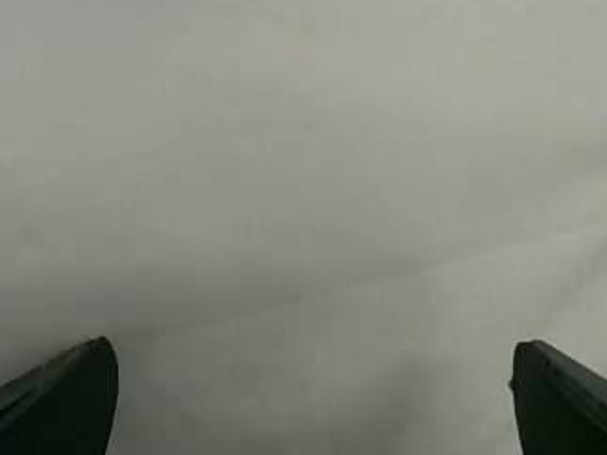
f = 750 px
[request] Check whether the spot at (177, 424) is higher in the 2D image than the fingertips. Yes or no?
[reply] no
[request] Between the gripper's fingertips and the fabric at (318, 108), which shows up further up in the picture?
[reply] the fabric at (318, 108)
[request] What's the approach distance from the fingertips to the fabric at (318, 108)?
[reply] 5.6 centimetres
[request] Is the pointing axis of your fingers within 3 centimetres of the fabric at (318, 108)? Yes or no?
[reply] yes
